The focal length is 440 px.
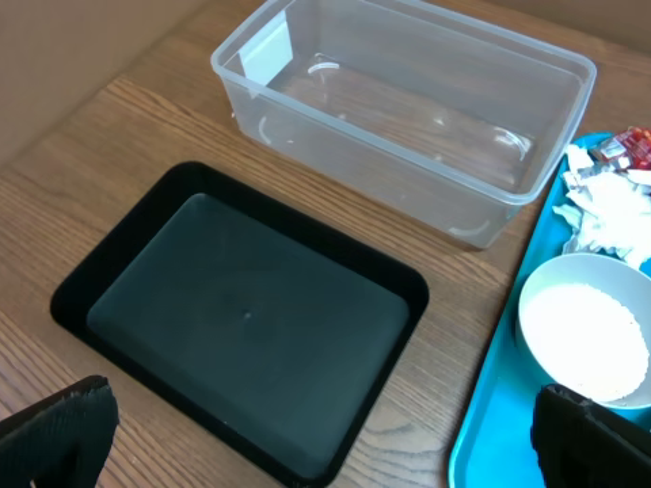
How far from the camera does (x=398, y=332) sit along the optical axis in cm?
37.6

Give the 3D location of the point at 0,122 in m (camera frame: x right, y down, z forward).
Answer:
(-0.343, -0.128, 0.462)

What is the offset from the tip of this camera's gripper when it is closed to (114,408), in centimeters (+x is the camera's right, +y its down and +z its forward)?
(-4.6, 0.3, 0.2)

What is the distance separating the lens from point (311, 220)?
0.402 meters

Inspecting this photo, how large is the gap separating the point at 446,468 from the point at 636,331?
18.8cm

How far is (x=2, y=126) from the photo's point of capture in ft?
1.524

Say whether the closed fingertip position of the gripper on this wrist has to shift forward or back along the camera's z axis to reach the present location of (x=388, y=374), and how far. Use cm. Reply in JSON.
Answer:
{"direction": "forward", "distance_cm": 26.1}

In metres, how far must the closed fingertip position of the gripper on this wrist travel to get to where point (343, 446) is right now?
0.266

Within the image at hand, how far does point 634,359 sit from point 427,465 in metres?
0.181

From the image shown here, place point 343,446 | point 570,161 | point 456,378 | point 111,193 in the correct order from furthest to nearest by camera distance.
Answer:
point 111,193 > point 570,161 > point 456,378 > point 343,446

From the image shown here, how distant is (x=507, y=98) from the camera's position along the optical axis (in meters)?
0.453

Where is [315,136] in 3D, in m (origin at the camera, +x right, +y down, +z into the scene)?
(-0.009, -0.100, 0.409)

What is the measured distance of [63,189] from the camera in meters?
0.467

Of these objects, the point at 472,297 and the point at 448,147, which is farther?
the point at 448,147

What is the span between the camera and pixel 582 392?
13.05 inches

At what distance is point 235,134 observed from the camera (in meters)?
0.495

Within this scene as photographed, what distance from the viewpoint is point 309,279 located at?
1.319ft

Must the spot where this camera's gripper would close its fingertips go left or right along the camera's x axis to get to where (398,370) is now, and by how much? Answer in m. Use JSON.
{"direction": "right", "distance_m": 0.061}

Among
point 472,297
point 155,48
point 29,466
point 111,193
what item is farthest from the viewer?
point 155,48

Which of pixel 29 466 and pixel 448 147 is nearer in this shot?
pixel 29 466

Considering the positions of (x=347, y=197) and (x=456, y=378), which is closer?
(x=456, y=378)

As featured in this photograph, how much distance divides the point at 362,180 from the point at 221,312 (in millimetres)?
181

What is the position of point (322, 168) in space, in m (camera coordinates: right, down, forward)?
(-0.003, -0.078, 0.455)

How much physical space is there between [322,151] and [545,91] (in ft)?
0.738

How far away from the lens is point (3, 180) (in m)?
0.476

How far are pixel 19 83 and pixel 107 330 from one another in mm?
285

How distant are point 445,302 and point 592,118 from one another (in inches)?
11.45
